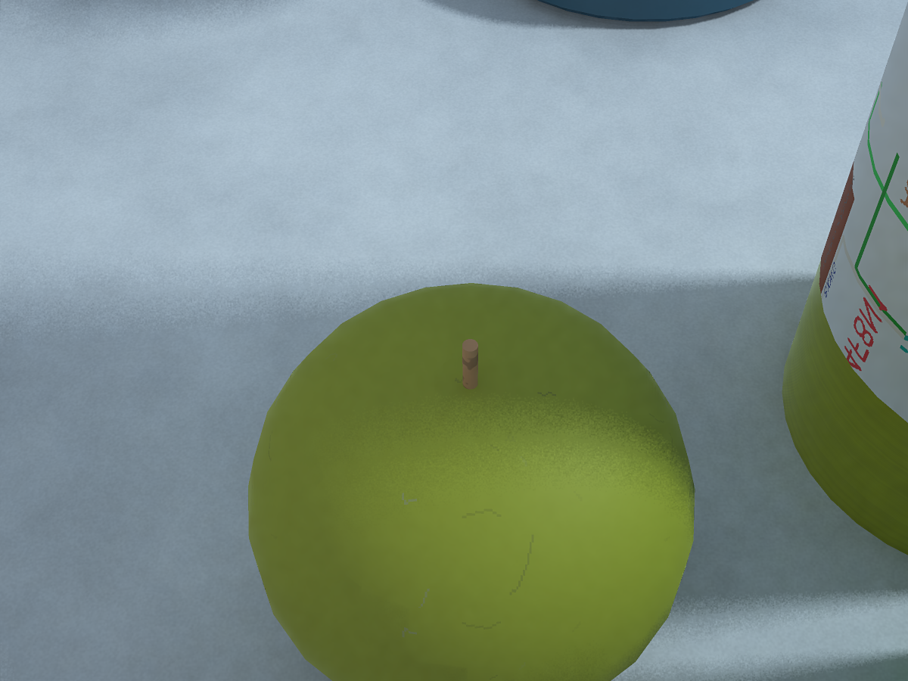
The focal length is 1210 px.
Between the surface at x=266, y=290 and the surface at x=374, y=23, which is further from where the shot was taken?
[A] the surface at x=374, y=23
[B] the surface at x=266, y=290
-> A
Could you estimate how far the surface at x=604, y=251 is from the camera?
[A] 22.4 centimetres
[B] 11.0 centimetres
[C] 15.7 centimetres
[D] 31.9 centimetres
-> D
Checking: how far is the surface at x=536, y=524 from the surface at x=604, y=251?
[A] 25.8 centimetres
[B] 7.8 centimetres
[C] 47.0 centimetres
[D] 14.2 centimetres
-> D
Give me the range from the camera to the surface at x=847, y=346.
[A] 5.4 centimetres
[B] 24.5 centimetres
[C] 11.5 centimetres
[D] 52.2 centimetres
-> B
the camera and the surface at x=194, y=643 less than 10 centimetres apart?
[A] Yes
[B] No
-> B
